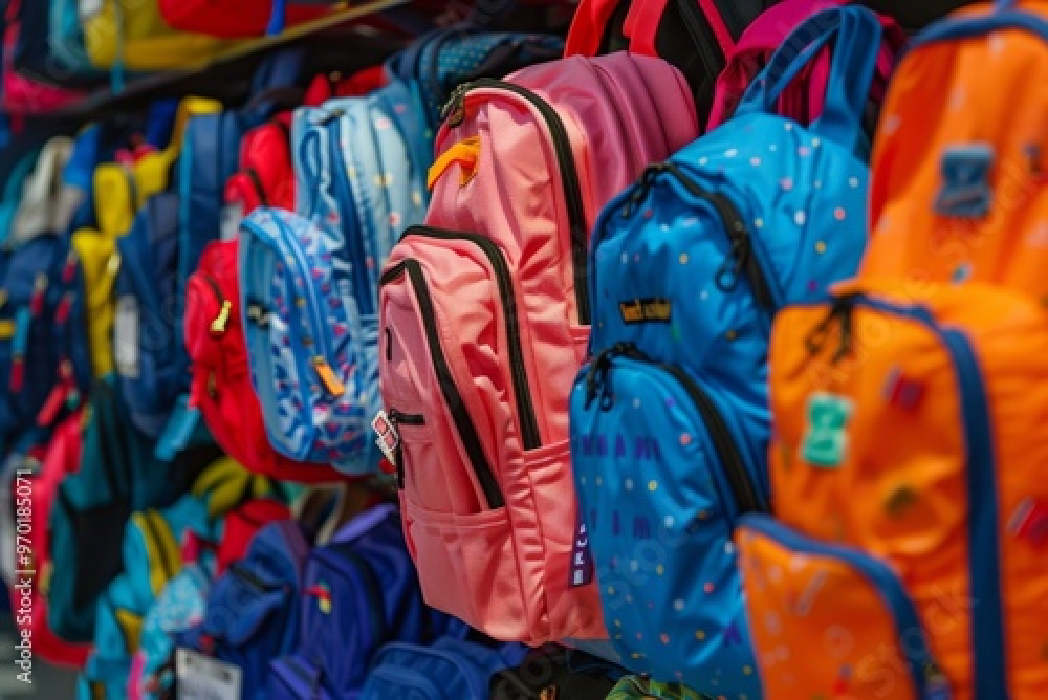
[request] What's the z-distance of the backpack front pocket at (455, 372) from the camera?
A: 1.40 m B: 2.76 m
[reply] A: 1.40 m
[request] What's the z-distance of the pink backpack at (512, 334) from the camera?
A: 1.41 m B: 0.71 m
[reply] A: 1.41 m
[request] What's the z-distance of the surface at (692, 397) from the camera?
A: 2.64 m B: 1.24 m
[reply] B: 1.24 m
